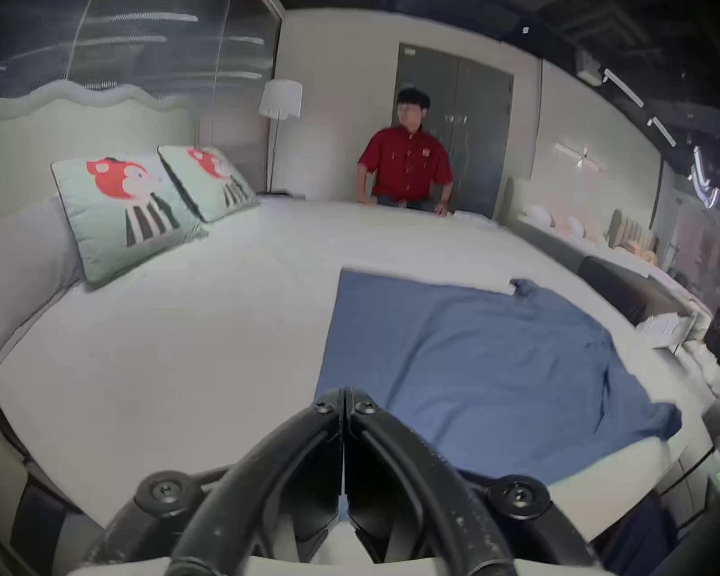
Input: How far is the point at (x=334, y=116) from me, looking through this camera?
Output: 237 cm
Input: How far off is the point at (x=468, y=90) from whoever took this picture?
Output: 219 cm
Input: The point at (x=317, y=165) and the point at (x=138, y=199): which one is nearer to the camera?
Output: The point at (x=138, y=199)
